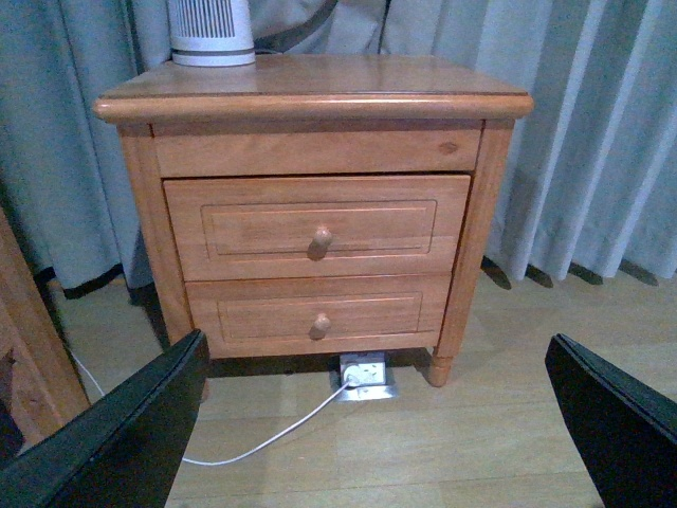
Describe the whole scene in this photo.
A wooden cabinet with drawers stands on a smooth floor in front of blue-grey curtains, with a white object on top of it. A white cable runs across the floor to a metallic outlet-like fitting near the cabinet's base. Two dark gripper fingers reach in from the lower corners.

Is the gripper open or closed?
The gripper is open.

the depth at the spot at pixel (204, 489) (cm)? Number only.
57.4

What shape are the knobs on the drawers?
Rounded

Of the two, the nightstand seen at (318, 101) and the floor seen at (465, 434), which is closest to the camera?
nightstand

